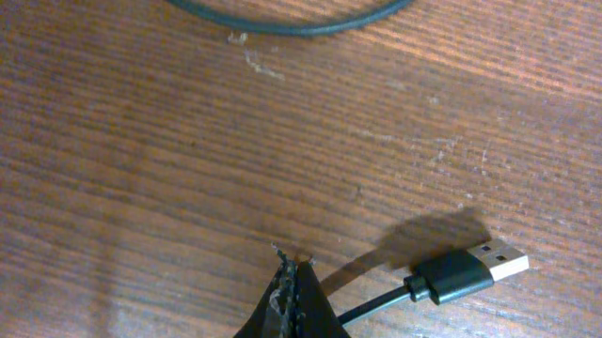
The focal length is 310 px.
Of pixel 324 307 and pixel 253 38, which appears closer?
pixel 324 307

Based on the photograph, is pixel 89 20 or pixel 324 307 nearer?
pixel 324 307

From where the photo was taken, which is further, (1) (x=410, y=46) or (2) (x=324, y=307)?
(1) (x=410, y=46)

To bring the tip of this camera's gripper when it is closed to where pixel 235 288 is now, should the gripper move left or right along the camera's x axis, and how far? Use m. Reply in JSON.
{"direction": "left", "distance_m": 0.020}

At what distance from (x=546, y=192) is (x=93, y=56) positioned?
15.9 centimetres

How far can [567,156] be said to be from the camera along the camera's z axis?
0.328 feet

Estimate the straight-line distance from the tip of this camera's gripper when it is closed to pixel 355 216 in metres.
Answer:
0.026

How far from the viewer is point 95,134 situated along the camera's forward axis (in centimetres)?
10.2

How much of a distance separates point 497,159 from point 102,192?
13.1 centimetres

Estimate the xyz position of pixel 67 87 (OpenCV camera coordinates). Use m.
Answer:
(-0.080, -0.028, 0.103)

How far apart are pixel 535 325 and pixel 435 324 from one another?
0.032 metres

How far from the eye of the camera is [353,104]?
0.102 meters

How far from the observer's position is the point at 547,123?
10.1 cm

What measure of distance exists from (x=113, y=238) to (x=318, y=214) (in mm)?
68

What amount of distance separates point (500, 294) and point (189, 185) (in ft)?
0.353

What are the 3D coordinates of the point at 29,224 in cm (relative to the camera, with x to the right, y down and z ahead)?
(-9.1, 1.8, 10.1)

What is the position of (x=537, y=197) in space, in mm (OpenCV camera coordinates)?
(78, 9, 99)

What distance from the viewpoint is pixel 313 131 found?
0.101 meters

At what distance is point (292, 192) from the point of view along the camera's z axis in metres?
0.100

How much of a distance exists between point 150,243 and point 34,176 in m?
0.046

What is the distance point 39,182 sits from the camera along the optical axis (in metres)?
0.101

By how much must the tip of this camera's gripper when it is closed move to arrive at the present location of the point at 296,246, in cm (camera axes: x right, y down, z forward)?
(-0.1, -0.9, 0.4)

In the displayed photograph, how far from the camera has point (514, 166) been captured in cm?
10.0

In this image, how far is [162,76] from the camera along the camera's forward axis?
0.338 ft
